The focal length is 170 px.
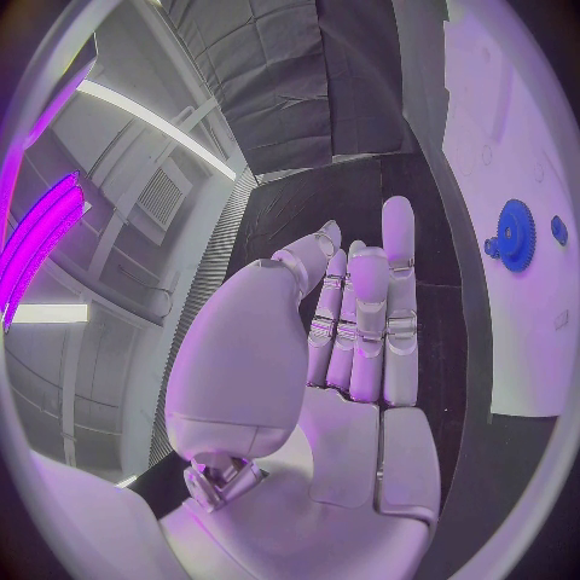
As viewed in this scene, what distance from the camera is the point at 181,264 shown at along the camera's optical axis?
1573 mm

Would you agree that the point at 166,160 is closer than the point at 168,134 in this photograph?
No

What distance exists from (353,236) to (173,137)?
5.384 ft

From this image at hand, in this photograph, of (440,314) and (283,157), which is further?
(283,157)

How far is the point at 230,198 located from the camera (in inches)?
65.33

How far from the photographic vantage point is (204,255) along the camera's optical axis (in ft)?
4.620

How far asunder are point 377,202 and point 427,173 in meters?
0.439

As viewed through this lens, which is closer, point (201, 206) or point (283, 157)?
point (283, 157)

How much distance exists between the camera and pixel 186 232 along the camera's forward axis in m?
1.827

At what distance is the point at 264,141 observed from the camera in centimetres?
112.3

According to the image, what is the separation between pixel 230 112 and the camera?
942 mm

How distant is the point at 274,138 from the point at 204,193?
1.545m

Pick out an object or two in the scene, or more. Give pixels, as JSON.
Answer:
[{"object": "gear", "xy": [516, 236]}]

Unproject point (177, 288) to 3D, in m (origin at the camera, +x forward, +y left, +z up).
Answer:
(1.437, 1.188, 0.021)

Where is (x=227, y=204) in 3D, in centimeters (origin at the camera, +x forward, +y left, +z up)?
(162.3, 71.4, 75.4)

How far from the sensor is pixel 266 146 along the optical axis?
1.153 m

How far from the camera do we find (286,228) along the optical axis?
3.451 feet

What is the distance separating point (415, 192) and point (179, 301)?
196.9 cm
